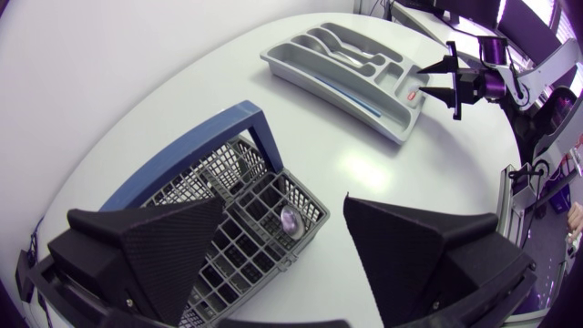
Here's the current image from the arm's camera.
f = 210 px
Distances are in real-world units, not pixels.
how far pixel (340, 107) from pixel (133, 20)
54.0 cm
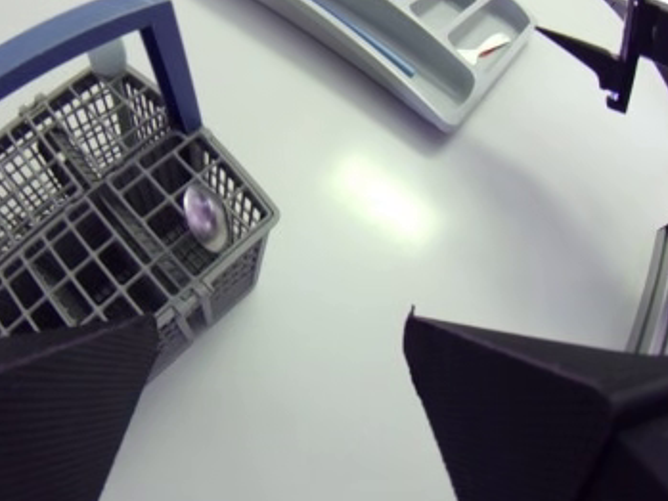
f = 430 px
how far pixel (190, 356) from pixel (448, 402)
23.2 cm
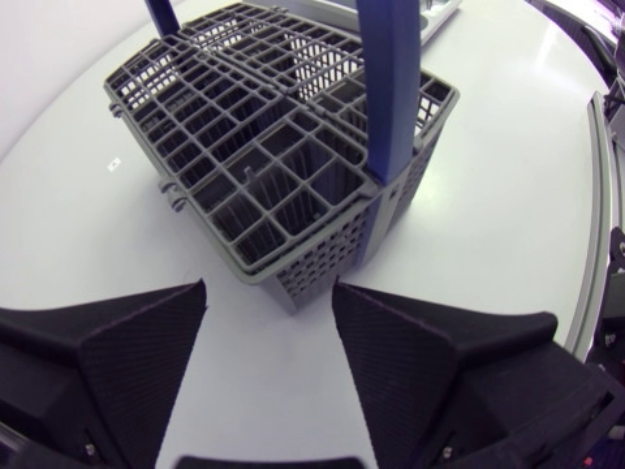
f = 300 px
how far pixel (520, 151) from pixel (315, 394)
30.9 cm
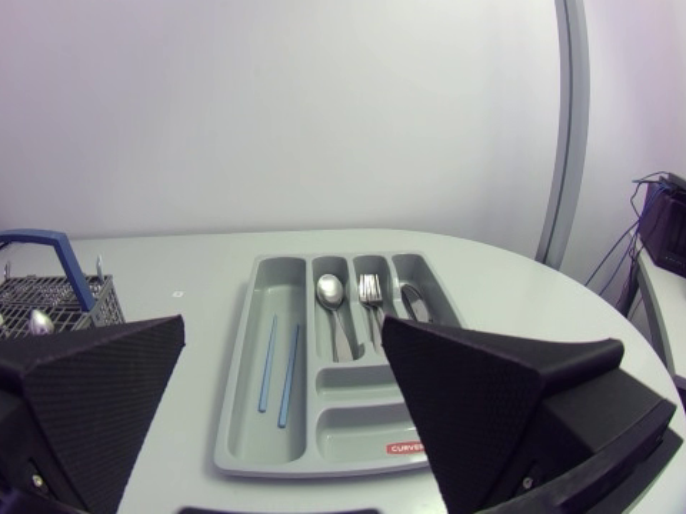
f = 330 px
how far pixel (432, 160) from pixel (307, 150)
30.3 cm
